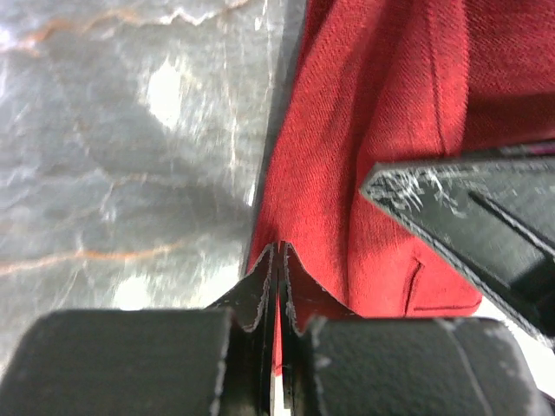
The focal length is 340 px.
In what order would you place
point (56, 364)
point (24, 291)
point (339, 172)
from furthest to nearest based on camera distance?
1. point (339, 172)
2. point (24, 291)
3. point (56, 364)

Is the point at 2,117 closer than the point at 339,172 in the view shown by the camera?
Yes

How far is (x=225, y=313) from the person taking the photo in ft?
0.112

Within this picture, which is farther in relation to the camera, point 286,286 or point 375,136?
point 375,136

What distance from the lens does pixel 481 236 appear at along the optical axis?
0.386 ft

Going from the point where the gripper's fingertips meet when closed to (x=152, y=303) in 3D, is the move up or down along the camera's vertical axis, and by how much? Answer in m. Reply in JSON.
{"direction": "down", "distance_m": 0.019}

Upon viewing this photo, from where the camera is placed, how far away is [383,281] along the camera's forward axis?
166 mm

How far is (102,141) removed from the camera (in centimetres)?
9.6

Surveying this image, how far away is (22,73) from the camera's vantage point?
3.13 inches

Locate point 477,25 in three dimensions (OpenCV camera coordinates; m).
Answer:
(0.072, -0.068, 0.124)

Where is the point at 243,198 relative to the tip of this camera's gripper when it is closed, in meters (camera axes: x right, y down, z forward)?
(-0.014, -0.023, -0.015)

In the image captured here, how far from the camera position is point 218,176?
0.123 meters

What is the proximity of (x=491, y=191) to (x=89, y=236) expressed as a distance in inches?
5.16

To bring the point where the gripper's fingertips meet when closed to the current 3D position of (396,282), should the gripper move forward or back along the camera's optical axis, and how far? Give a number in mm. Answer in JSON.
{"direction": "forward", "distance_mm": 22}

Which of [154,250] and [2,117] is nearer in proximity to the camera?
[2,117]

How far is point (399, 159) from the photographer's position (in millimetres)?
122

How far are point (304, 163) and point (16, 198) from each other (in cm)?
9.2

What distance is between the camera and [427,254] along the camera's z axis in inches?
7.62

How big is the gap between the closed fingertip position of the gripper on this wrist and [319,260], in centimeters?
2.3

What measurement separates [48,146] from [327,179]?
3.76 inches

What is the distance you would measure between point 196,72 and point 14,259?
0.252ft

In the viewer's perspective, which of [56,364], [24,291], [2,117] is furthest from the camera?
[24,291]

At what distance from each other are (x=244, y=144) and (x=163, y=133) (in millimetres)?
30

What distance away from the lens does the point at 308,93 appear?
0.120m

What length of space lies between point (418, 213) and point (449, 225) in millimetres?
11

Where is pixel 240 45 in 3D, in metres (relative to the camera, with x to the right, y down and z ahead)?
(-0.013, -0.051, 0.105)

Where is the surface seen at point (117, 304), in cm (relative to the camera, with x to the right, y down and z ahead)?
(-6.1, 3.5, 12.6)
